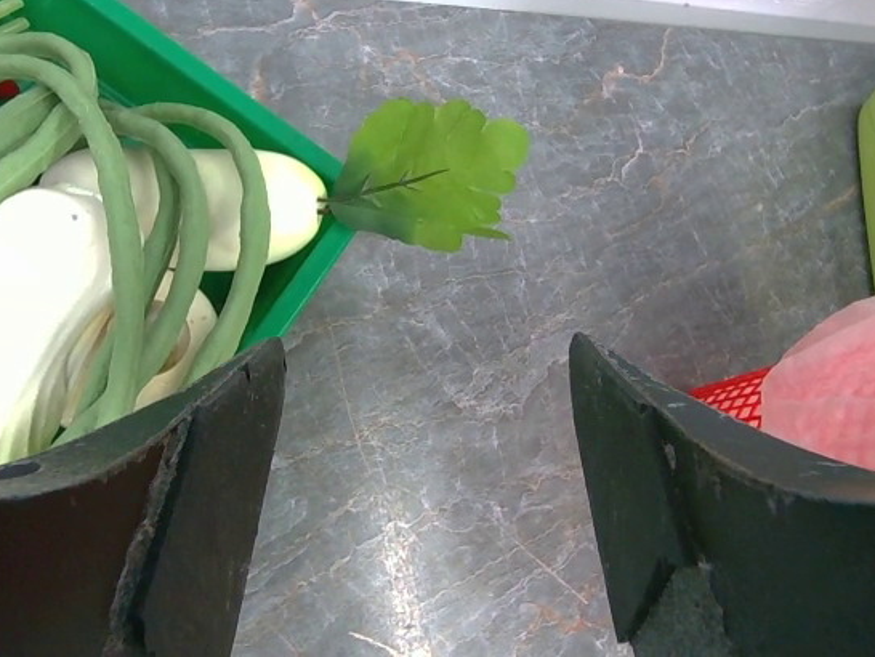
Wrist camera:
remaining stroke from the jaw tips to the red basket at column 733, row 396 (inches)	3.4
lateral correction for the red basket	right
